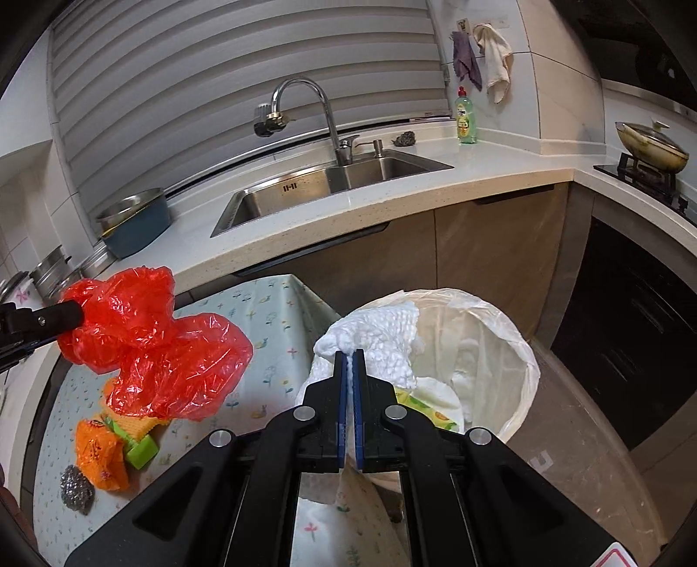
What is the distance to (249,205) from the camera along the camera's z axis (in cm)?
82.0

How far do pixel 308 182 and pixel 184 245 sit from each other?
1.594ft

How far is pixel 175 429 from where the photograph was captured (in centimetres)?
23.7

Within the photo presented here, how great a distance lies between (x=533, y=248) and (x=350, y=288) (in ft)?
1.831

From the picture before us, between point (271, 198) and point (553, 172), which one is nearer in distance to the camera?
point (553, 172)

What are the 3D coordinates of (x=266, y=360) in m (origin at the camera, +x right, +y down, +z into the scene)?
(-0.099, 0.079, 0.301)

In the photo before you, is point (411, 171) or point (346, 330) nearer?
point (346, 330)

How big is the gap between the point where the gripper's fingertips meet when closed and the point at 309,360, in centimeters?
19.2

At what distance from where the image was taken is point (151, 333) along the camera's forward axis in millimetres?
108

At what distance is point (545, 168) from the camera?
0.506m

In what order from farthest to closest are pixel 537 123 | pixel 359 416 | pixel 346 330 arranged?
pixel 537 123
pixel 346 330
pixel 359 416

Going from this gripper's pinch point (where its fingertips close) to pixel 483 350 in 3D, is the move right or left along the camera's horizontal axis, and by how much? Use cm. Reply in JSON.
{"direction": "right", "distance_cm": 18.1}

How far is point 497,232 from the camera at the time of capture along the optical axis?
580 mm

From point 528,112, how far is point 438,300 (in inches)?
30.02

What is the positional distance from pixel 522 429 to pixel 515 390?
757 mm

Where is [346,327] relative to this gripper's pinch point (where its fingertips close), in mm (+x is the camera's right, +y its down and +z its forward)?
(-3, -19, 6)

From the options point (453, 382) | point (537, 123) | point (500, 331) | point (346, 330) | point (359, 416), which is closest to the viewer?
point (359, 416)

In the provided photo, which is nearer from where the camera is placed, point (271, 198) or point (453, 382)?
point (453, 382)

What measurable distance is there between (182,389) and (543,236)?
2.844 feet

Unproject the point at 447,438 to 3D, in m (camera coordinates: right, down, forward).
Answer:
(0.030, 0.045, 0.071)

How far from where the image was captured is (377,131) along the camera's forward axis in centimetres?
88.3

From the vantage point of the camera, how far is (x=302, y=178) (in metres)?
0.852

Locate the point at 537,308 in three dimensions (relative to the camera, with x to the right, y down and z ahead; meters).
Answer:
(0.711, 0.058, 0.845)

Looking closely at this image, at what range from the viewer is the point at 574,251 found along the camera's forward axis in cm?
63.6

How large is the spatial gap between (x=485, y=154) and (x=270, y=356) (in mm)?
779

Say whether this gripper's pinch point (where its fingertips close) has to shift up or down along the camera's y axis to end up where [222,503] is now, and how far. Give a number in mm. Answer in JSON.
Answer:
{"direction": "down", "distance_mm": 17}

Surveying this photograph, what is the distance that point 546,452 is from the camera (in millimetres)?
637
